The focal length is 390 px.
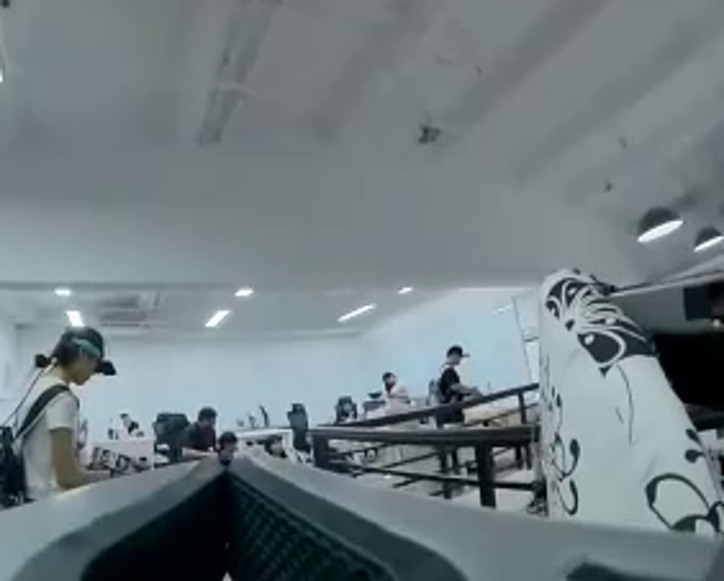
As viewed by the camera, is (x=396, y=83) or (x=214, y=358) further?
(x=214, y=358)

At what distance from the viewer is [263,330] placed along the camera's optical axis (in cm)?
506.0

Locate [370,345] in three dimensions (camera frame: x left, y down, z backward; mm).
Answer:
(-133, 740, -5384)

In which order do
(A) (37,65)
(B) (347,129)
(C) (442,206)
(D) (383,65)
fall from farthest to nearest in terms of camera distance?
(C) (442,206), (B) (347,129), (D) (383,65), (A) (37,65)

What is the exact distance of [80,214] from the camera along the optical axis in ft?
7.31

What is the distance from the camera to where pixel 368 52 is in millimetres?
2746

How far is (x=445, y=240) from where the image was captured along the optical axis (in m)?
4.12

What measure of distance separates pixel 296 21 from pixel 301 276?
1.90 metres

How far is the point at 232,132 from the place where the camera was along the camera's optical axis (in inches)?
121.19

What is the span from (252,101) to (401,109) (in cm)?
136.2

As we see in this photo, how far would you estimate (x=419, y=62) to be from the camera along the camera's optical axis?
117.11 inches

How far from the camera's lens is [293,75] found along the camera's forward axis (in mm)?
2733

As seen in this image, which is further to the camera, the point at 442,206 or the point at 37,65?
the point at 442,206

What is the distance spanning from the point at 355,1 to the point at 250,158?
149.8cm

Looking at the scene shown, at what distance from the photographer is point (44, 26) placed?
1454 millimetres

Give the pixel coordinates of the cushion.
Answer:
(617,399)

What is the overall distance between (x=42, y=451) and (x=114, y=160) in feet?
7.64

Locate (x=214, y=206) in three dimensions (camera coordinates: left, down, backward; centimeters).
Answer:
(112.5, -66.4, -284.4)
